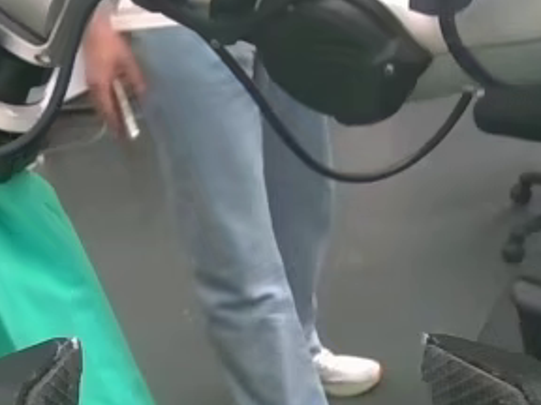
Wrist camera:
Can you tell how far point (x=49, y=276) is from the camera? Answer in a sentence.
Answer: The z-distance from the camera to point (x=49, y=276) is 38.2 centimetres.
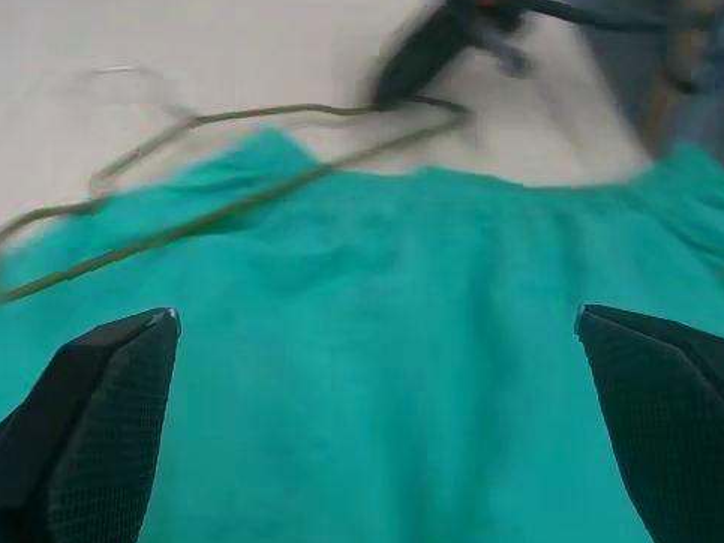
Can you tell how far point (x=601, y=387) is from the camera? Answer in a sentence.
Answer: The z-distance from the camera to point (x=601, y=387) is 10.0 centimetres.
